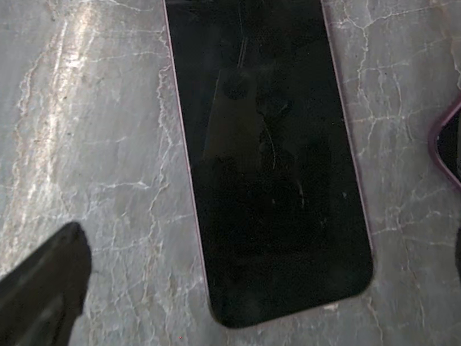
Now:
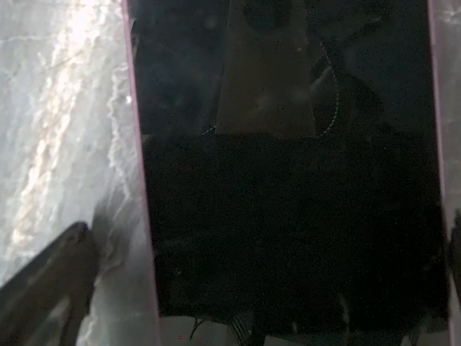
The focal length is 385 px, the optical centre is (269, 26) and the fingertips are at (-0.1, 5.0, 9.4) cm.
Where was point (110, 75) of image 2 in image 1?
[157, 74]
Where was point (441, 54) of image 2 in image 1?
[337, 45]
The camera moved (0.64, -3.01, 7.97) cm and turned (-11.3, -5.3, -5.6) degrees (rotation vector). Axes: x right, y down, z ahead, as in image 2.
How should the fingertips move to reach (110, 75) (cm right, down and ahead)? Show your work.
In image 1: (157, 74)
Lens distortion: small
Without the rotation = (157, 74) rotated by (11.3, 5.3, 5.6) degrees = (195, -12)
Disparity in y = -12 − 75 = -87 px
Pixels from centre = -12 − 26 = -38 px
Depth = (focal length × move down − pixels from centre × move ahead) / disparity = (385 × (-3.01) − (-38) × 7.97) / (-87) = (-1158.85 − (-302.86)) / (-87) = -855.99 / (-87) = 9.8 cm
Right of the camera = (x − centre x) × depth / focal length = (110 − 269) × 9.8 / 385 = -4.0 cm
Down from the camera = (y − centre y) × depth / focal length = (75 − 26) × 9.8 / 385 = 1.2 cm
From the fingertips = (right, down, depth) − fingertips = (-4.0, 1.2, 9.8) − (-0.1, 5.0, 9.4) = (-3.9, -3.8, 0.4) cm
Between the fingers? no
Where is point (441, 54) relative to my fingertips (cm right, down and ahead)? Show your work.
In image 1: (337, 45)
Lens distortion: small
Without the rotation = (337, 45) rotated by (11.3, 5.3, 5.6) degrees = (377, -23)
Disparity in y = -23 − 54 = -77 px
Pixels from centre = -23 − 26 = -49 px
Depth = (focal length × move down − pixels from centre × move ahead) / disparity = (385 × (-3.01) − (-49) × 7.97) / (-77) = (-1158.85 − (-390.53)) / (-77) = -768.32 / (-77) = 10.0 cm
Right of the camera = (x − centre x) × depth / focal length = (441 − 269) × 10.0 / 385 = 4.5 cm
Down from the camera = (y − centre y) × depth / focal length = (54 − 26) × 10.0 / 385 = 0.7 cm
From the fingertips = (right, down, depth) − fingertips = (4.5, 0.7, 10.0) − (-0.1, 5.0, 9.4) = (4.6, -4.3, 0.6) cm
Between the fingers? no
